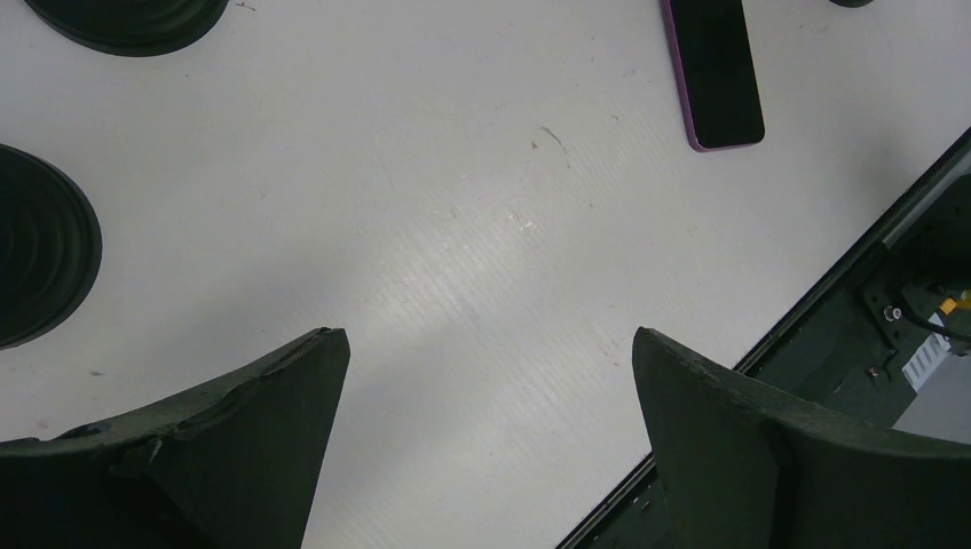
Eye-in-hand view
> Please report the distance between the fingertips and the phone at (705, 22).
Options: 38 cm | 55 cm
38 cm
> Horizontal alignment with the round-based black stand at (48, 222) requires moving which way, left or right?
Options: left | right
left
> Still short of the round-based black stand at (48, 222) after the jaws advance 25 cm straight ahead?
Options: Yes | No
No
